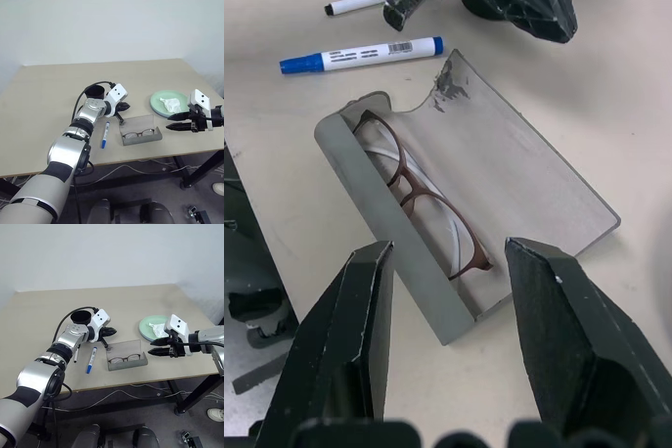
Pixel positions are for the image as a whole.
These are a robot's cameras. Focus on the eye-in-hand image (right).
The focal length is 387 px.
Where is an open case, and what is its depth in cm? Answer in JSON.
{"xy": [488, 194], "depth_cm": 23.7}
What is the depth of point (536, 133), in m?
0.247
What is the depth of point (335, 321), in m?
0.068
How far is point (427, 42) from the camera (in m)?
0.281
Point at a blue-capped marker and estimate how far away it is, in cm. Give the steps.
Location: (360, 54)
Edge pixels: (279, 68), (443, 45)
Apparent size = sqrt((443 - 279)**2 + (68 - 45)**2) = 166 px
True size ~ 12.1 cm
Distance from the camera = focal length * true size / apparent size = 387 * 12.1 / 166 = 28.2 cm
